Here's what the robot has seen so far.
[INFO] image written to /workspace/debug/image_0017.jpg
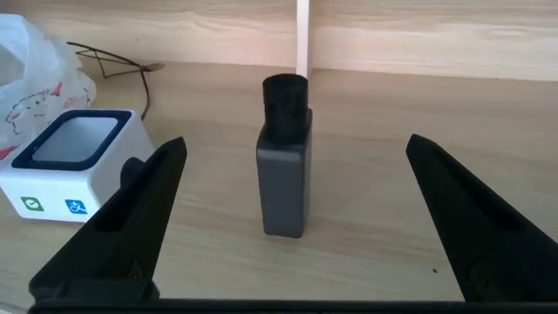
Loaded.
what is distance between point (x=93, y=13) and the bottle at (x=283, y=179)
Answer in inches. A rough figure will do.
25 in
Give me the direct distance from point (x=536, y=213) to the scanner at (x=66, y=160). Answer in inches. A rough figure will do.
18 in
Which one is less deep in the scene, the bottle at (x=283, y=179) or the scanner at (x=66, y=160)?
the bottle
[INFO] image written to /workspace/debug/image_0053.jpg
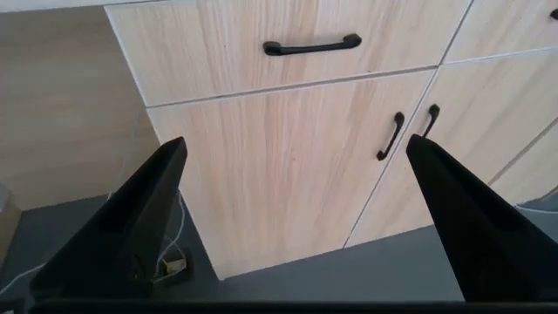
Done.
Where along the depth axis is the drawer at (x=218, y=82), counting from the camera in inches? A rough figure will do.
15 in
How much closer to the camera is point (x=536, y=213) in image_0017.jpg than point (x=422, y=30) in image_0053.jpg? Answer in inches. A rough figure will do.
6 in
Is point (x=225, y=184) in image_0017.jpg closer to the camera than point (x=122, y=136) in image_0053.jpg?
yep
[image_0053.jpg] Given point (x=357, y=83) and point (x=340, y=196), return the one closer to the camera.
point (x=357, y=83)
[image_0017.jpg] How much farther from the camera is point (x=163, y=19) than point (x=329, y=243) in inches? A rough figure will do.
12 in
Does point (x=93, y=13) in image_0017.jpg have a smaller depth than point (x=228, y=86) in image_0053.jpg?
nope
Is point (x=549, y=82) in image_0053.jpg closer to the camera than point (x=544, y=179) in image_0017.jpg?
nope
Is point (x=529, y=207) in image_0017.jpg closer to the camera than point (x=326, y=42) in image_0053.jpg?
yep
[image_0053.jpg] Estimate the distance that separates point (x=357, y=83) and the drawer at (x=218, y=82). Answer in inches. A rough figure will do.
9 in
